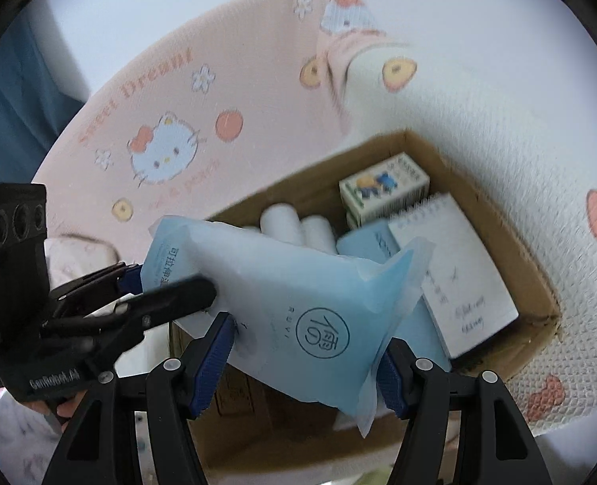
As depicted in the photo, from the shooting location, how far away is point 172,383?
0.201 ft

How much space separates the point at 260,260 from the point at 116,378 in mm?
76

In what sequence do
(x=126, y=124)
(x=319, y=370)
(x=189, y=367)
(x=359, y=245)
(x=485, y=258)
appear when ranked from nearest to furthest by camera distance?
(x=189, y=367) < (x=319, y=370) < (x=485, y=258) < (x=359, y=245) < (x=126, y=124)

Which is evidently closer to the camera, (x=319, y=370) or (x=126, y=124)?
(x=319, y=370)

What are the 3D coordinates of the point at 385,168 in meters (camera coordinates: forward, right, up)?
(0.242, 0.094, 0.079)

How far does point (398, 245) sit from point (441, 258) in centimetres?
4.1

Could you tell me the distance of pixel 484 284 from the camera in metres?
0.152

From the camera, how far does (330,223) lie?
11.14 inches

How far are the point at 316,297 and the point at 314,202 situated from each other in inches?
7.59

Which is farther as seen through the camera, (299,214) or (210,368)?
(299,214)

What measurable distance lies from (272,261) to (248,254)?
1.2cm

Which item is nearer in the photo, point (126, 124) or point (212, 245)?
point (212, 245)

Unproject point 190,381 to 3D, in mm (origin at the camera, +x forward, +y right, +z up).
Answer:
(65, -35, -45)

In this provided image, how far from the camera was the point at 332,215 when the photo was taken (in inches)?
11.21

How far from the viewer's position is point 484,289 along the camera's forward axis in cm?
15.1

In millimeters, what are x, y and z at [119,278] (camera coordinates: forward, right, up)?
(117, -108, -21)

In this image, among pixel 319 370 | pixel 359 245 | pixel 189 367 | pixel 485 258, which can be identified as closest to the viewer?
pixel 189 367

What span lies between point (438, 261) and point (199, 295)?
179 mm

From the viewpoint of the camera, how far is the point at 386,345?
0.086 meters

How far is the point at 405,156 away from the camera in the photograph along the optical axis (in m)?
0.237

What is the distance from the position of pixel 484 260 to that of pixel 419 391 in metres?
0.156

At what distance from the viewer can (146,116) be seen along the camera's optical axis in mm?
405

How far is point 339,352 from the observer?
0.094 m
